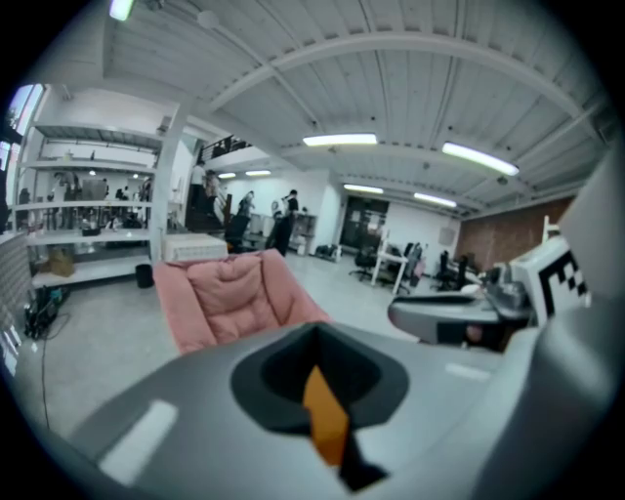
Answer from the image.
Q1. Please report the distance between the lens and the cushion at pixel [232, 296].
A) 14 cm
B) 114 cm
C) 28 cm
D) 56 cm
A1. D

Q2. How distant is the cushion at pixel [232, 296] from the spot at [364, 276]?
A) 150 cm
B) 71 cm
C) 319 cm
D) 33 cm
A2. C

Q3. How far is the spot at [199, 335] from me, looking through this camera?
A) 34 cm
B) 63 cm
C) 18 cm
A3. A

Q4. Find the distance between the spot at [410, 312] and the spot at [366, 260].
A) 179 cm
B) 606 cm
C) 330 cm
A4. C

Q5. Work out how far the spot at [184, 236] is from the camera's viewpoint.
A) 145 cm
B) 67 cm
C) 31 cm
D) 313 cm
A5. A

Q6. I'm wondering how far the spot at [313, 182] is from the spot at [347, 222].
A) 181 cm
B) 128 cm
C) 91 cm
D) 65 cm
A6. A

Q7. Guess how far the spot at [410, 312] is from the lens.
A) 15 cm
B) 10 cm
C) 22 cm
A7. B

